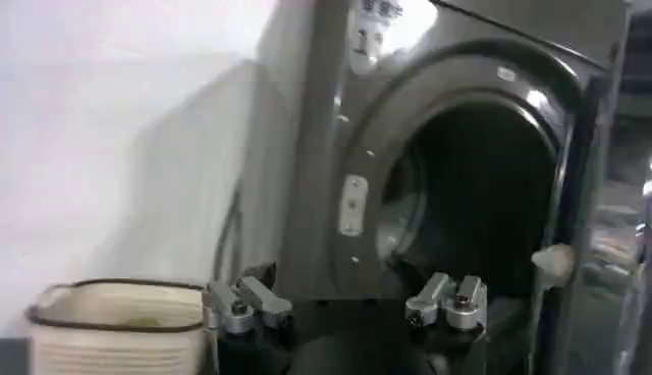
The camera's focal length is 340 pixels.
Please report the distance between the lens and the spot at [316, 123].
17.8 inches
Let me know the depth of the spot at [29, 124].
40.3 inches
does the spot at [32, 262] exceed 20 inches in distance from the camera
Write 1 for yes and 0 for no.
1
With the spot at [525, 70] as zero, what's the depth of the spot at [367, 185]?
-2.8 inches
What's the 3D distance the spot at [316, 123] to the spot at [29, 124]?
42.2 inches
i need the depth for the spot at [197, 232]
47.3 inches
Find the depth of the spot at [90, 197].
42.7 inches
